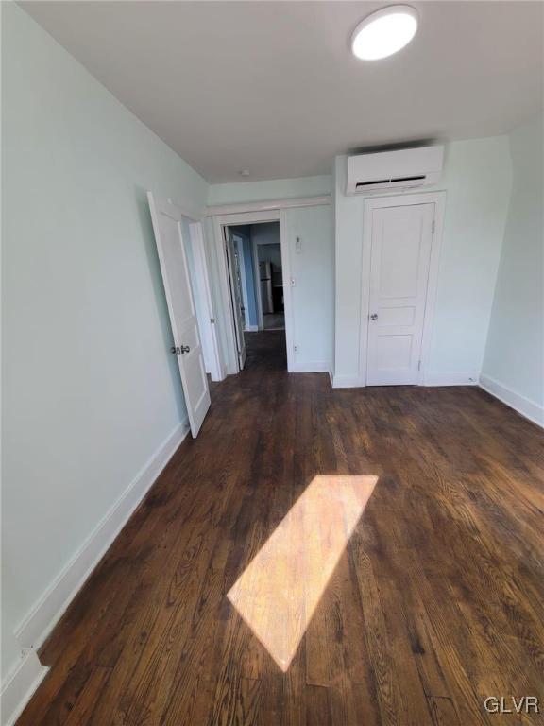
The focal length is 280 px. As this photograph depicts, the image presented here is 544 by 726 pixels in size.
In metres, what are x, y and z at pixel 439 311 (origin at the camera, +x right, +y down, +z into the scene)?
(1.85, -0.57, 3.13)

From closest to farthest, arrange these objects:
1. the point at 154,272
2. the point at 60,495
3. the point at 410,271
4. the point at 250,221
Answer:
the point at 60,495 → the point at 154,272 → the point at 410,271 → the point at 250,221

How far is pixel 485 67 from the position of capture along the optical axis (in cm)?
164

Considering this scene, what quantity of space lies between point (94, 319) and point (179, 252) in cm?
127

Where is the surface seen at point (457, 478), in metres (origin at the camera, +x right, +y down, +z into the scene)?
(1.28, 0.80, 1.96)

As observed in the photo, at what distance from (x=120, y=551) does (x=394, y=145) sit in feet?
12.5

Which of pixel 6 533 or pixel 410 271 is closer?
pixel 6 533

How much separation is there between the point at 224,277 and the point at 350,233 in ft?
5.73

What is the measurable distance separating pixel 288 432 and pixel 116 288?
1802 mm

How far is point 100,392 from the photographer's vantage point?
1.60 meters

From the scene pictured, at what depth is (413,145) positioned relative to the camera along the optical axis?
265 cm

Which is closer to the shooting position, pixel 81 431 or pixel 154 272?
pixel 81 431

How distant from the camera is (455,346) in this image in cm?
324

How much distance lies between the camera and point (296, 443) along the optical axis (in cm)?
246

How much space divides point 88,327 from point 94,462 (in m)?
0.74

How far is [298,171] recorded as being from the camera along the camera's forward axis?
3215 millimetres

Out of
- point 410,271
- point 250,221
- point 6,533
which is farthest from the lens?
point 250,221

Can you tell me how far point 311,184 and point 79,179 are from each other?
2.72 m

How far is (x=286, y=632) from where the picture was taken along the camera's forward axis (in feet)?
3.88

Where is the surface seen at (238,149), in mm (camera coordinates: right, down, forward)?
(-300, -1908, 2539)

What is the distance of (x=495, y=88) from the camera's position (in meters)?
1.85

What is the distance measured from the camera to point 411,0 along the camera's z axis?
46.9 inches

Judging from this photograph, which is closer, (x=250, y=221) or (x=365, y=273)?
(x=365, y=273)
